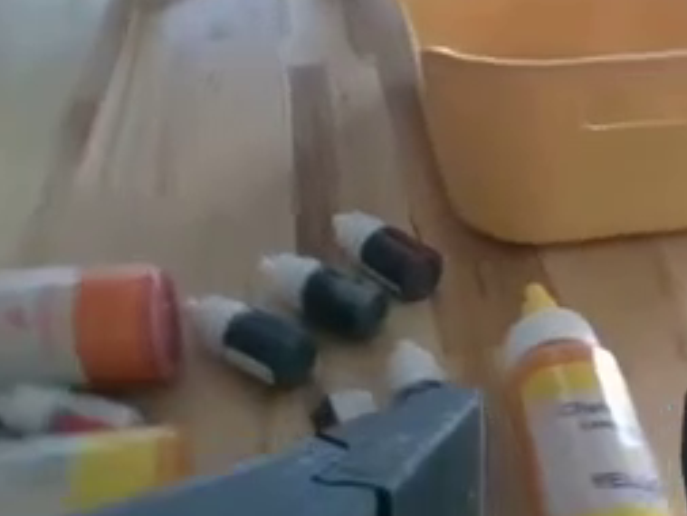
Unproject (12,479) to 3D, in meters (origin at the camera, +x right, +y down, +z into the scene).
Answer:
(-0.072, 0.049, 0.212)

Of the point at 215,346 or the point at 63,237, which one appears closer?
the point at 215,346

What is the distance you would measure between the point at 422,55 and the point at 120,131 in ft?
0.59

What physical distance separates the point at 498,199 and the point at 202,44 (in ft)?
0.81

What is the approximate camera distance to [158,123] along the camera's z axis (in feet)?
1.38

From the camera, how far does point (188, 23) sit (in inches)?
20.53

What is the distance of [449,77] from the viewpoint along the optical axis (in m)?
0.28

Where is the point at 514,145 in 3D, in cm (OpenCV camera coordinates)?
(5.6, -3.7, 28.3)

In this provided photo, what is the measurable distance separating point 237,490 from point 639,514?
13.8 cm

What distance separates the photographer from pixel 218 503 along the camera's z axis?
6.6cm

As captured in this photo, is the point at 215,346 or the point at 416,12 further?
the point at 416,12

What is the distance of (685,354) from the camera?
26.8cm

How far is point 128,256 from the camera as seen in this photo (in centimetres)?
33.7

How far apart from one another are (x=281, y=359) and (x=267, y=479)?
0.632 ft

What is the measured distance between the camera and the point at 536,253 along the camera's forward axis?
318 mm

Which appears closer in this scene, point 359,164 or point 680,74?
point 680,74

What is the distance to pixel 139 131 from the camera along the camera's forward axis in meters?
0.42

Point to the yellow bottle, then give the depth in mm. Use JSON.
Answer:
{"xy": [593, 490], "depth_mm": 187}
